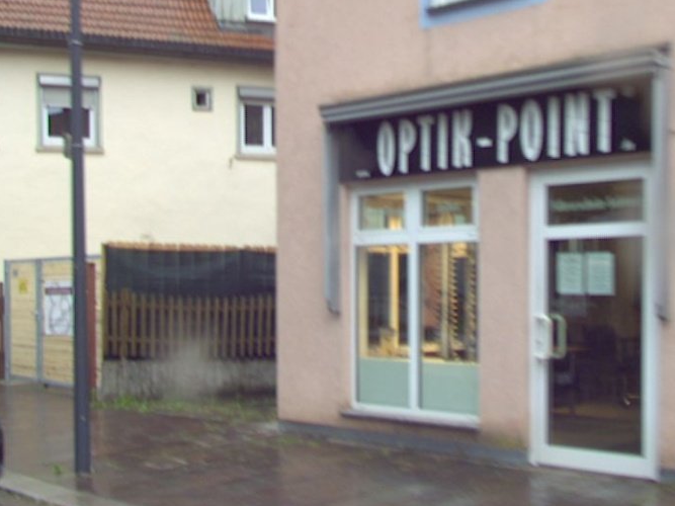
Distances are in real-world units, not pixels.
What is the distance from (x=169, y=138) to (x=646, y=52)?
1244 centimetres

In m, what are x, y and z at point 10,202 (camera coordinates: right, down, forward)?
(-5.71, -0.85, 17.39)

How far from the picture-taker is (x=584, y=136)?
302 inches

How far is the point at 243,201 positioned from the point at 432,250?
29.9 ft

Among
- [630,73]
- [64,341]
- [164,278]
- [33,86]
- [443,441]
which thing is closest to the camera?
[630,73]

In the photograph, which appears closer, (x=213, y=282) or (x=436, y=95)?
(x=436, y=95)

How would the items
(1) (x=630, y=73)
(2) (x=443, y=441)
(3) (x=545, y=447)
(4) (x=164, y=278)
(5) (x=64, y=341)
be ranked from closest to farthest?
(1) (x=630, y=73) → (3) (x=545, y=447) → (2) (x=443, y=441) → (4) (x=164, y=278) → (5) (x=64, y=341)

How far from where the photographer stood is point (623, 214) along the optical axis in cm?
750

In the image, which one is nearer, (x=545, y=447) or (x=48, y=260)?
(x=545, y=447)

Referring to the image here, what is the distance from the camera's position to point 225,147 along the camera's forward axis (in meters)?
18.9

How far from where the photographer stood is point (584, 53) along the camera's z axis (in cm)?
748

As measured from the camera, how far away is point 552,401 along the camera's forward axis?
310 inches

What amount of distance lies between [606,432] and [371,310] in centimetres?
247

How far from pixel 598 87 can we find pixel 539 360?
2063mm

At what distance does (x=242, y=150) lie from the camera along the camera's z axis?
62.3 ft

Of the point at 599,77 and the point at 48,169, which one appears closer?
the point at 599,77

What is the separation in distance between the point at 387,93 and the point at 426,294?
2.42 m

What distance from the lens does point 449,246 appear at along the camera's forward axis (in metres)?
9.35

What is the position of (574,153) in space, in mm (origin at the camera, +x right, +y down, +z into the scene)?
(1776, -728, 7763)

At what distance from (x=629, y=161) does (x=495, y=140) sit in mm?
1114

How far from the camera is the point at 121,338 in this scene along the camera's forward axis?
12785 millimetres

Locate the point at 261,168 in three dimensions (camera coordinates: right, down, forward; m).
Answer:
(-1.46, -1.55, 19.12)

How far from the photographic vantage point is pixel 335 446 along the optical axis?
916 cm
